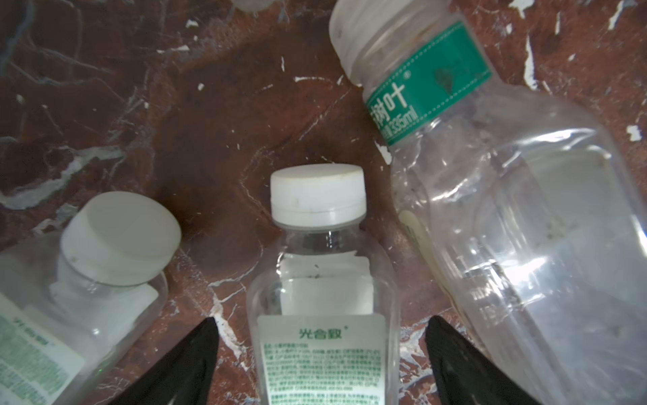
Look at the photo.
[request] Output the position of the bottle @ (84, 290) minus the position of the fingertips, along camera axes x right, y down, z forward, in centimetres.
[reply] (-10.3, -1.5, 0.5)
